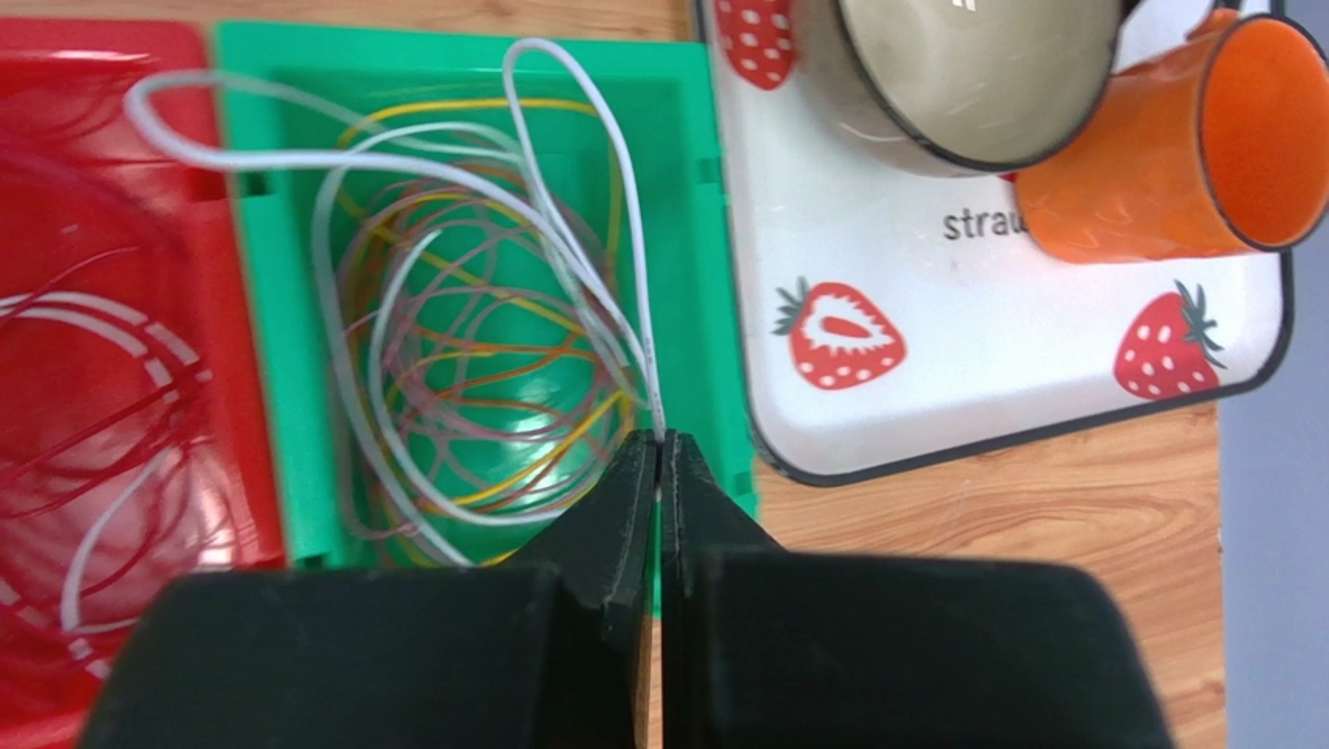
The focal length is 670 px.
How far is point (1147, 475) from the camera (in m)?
0.37
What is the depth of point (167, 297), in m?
0.21
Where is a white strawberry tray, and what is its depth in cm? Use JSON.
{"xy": [942, 347], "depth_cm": 31.2}
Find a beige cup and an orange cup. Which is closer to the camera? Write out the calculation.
Beige cup: pixel (956, 81), depth ≈ 28.6 cm
Orange cup: pixel (1187, 178), depth ≈ 24.7 cm
Depths: 24.7 < 28.6
Closer to the camera: orange cup
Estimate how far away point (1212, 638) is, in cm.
39.1
